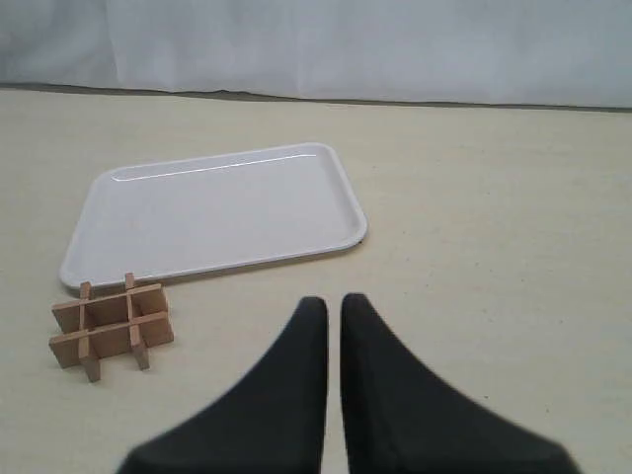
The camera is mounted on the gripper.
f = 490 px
- Tell me the distance from the viewpoint to the tray seen at (213, 212).
A: 0.472 m
B: 0.066 m
C: 0.245 m
D: 0.127 m
- A: 0.472 m
- How far back from the lens is the point at (612, 29)?
A: 1.227 m
B: 0.566 m
- B: 0.566 m
- Estimate depth: the point at (450, 185).
A: 0.496 m
B: 0.850 m
- A: 0.496 m
- What's the depth of the puzzle seen at (112, 332) in this frame?
A: 0.331 m
B: 0.212 m
- A: 0.331 m
- From where this photo was taken, how far away is the point at (16, 355)?
A: 1.340 m
B: 0.536 m
C: 0.847 m
D: 0.339 m
- D: 0.339 m
- What's the camera's distance to the point at (288, 60)?
A: 0.197 m
B: 0.660 m
C: 0.360 m
D: 0.108 m
- B: 0.660 m
- Along the optical axis, what's the offset from the point at (122, 300) to the point at (350, 158)?
A: 0.412 m
B: 0.095 m
C: 0.857 m
D: 0.198 m
- D: 0.198 m
- What is the distance between the camera and the point at (402, 319)?
A: 0.352 m
B: 0.101 m
C: 0.188 m
D: 0.657 m
- A: 0.352 m
